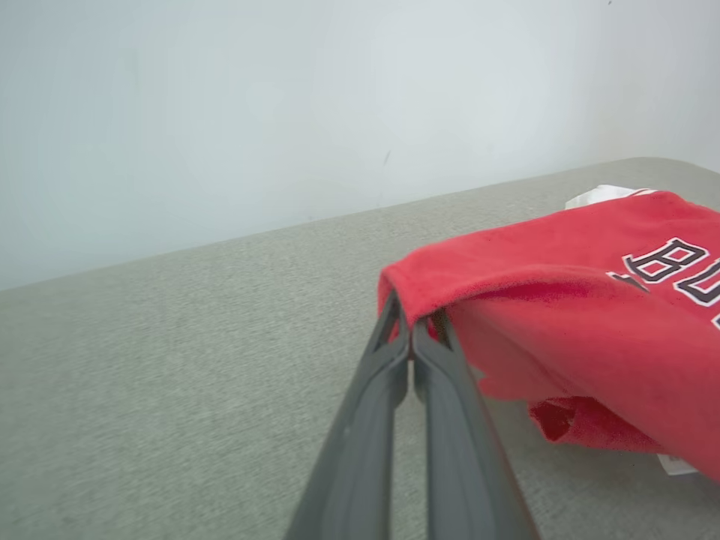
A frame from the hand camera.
> Which lies at the greater depth: the spot at (347, 278) or the spot at (316, 225)?
The spot at (316, 225)
> Let me know the depth of the spot at (31, 80). Give it in centimeters.
33.4 centimeters
> Assess if the spot at (320, 216) is at a larger distance from the camera than the spot at (169, 472).
Yes
> Out of the spot at (232, 265) and the spot at (459, 31), which is closer in?
The spot at (232, 265)
